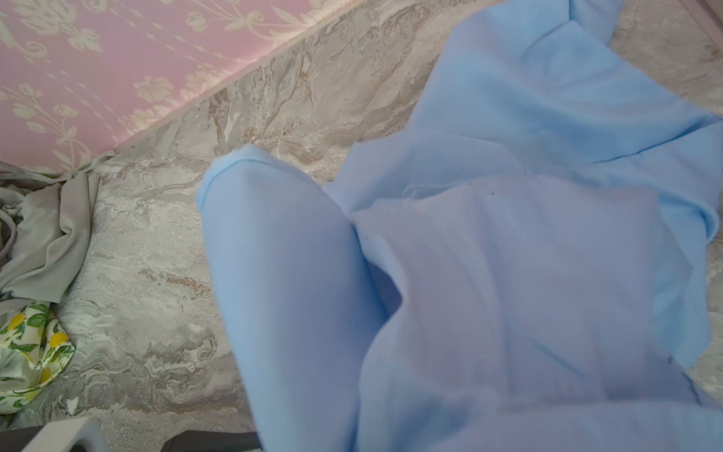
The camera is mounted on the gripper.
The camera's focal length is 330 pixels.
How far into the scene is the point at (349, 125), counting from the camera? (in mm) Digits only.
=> 362
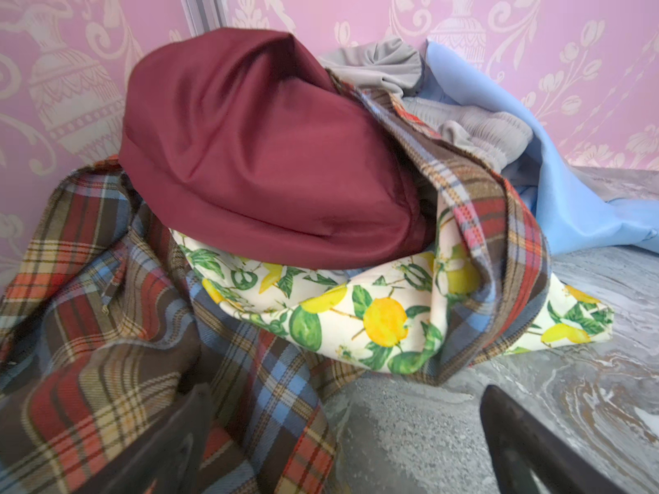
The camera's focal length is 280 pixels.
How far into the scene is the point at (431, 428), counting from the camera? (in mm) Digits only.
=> 163
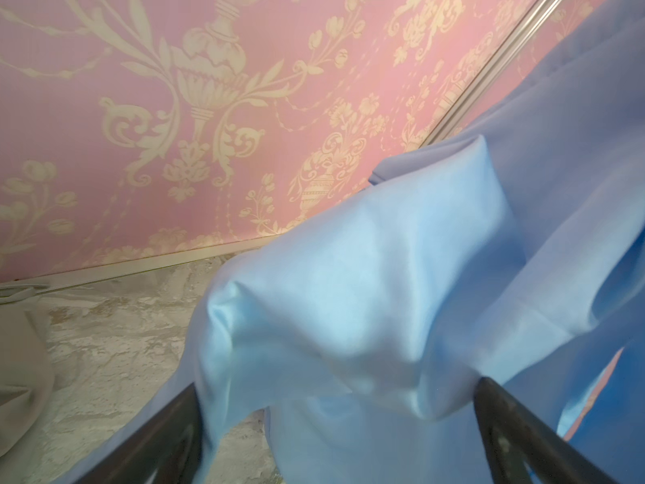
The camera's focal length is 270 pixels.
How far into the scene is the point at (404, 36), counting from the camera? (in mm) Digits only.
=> 408
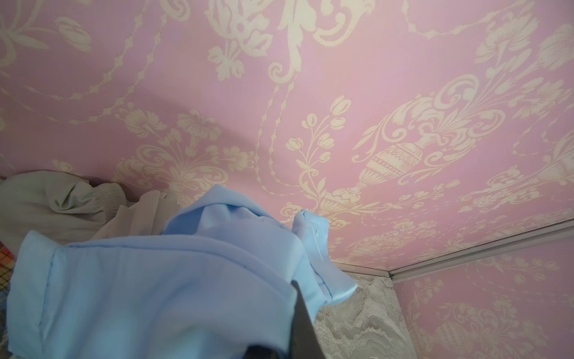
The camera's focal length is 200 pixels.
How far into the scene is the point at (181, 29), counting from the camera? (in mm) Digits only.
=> 175
